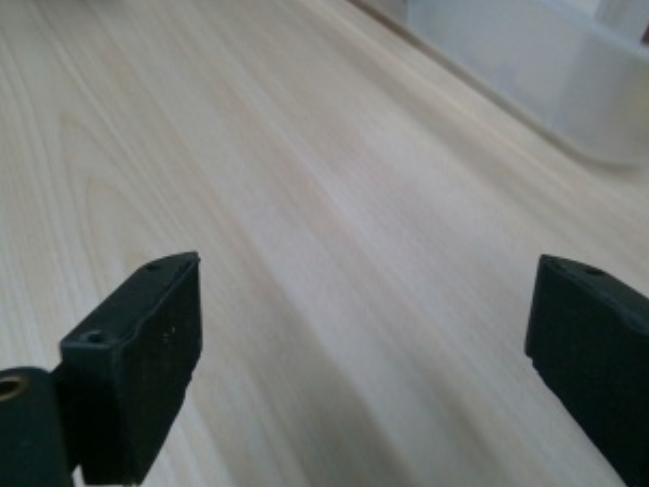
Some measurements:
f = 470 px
Depth-wise, pixel (553,335) exceeds pixel (117,451) by 0.025 m.
The depth at pixel (456,188) is 0.166 m.
The z-distance from the camera to pixel (419,128) is 0.182 m.
The camera sees pixel (602,186) at a depth of 0.162 m.
The photo places pixel (481,82) at a depth of 0.182 m.
Pixel (553,195) lies at roughly 0.162 m from the camera.
Between pixel (456,188) and pixel (553,335), the distance is 0.085 m.
